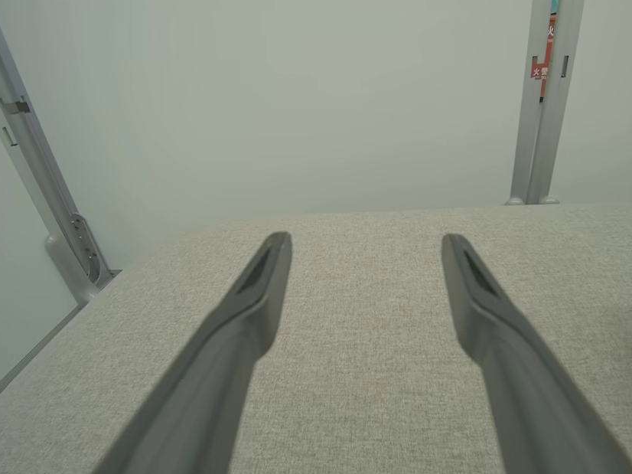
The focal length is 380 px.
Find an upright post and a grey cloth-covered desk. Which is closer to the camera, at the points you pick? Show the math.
Upright post: at (546, 115), depth ≈ 66.7 cm
Grey cloth-covered desk: at (359, 420), depth ≈ 21.9 cm
Comparison: 21.9 < 66.7
Answer: grey cloth-covered desk
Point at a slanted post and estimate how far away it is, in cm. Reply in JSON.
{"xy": [14, 115], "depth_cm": 71.4}
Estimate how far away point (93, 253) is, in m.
0.88
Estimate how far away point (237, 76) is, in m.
0.68
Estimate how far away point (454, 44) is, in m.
0.62
